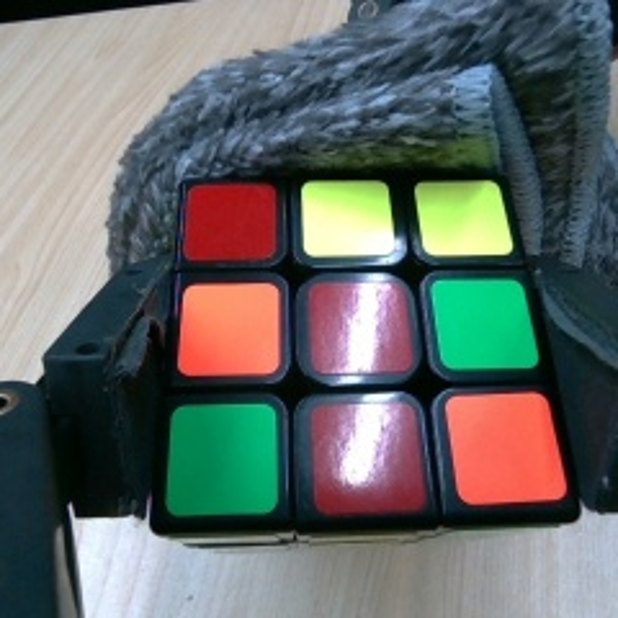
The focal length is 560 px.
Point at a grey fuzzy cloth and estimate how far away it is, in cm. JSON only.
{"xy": [459, 83], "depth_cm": 10.6}
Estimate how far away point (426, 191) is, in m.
0.103
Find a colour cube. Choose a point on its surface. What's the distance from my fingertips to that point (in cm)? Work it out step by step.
Where the fingertips would meet: at (359, 319), depth: about 11.2 cm
Colour cube: at (359, 423), depth: about 8.3 cm
Forward = object depth - fingertip depth = 8.3 - 11.2 = -2.9 cm
Right of the fingertips: about -0.2 cm
Down from the fingertips: about 1.5 cm
Total distance = sqrt(forward^2 + right^2 + down^2) = sqrt((-2.9)^2 + (-0.2)^2 + 1.5^2) = 3.3 cm
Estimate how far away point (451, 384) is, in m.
0.086
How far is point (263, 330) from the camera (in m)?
0.090
